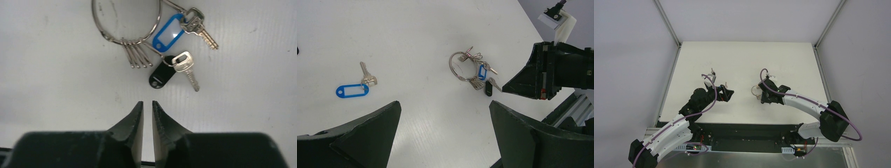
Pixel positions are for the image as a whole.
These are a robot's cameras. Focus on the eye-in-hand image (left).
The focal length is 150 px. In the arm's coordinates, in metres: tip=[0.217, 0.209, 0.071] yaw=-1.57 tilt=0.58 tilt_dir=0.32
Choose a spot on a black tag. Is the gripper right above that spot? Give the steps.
Black tag: pixel (161, 77)
Where the gripper would land: (155, 86)
Gap right in the image ≈ 0.008 m
Gap up in the image ≈ 0.013 m
Image right, in the arm's axes = (cos(yaw), sin(yaw)) = (cos(-1.57), sin(-1.57)) = (0.001, -1.000)
Image up, in the arm's axes = (-sin(yaw), cos(yaw)) = (1.000, 0.001)
Move = gap right × image right + gap up × image up = 0.008 × (0.001, -1.000) + 0.013 × (1.000, 0.001) = (0.013, -0.008) m
New position = tip + move = (0.217, 0.209) + (0.013, -0.008) = (0.230, 0.201) m
Distance to move = √(0.013² + (-0.008)²) = 0.015 m
Lined up (within 0.02 m)? 0.015 < 0.02, so yes
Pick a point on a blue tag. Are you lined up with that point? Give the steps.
Blue tag: pixel (169, 33)
Where the gripper would land: (155, 86)
Gap right in the image ≈ 0.015 m
Gap up in the image ≈ 0.065 m
Image right, in the arm's axes = (cos(yaw), sin(yaw)) = (cos(-1.57), sin(-1.57)) = (0.001, -1.000)
Image up, in the arm's axes = (-sin(yaw), cos(yaw)) = (1.000, 0.001)
Move = gap right × image right + gap up × image up = 0.015 × (0.001, -1.000) + 0.065 × (1.000, 0.001) = (0.065, -0.015) m
New position = tip + move = (0.217, 0.209) + (0.065, -0.015) = (0.282, 0.194) m
Distance to move = √(0.065² + (-0.015)²) = 0.067 m
Lined up (within 0.02 m)? 0.067 ≥ 0.02, so no
